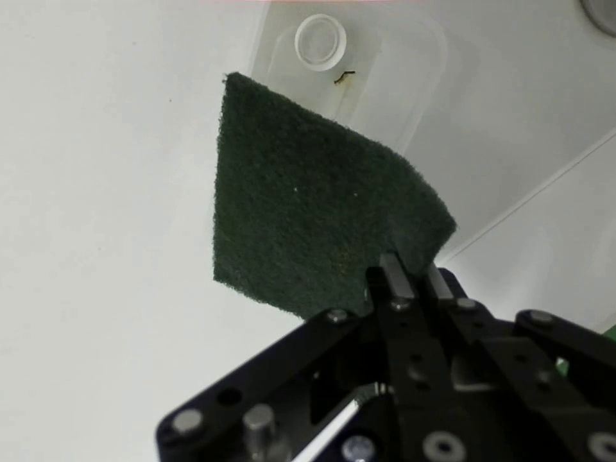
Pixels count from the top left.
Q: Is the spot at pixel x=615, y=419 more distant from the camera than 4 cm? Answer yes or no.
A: Yes.
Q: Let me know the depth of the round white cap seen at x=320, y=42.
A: 30.3 cm.
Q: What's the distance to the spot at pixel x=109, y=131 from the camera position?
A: 29.1 cm.
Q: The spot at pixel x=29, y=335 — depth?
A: 36.0 cm.
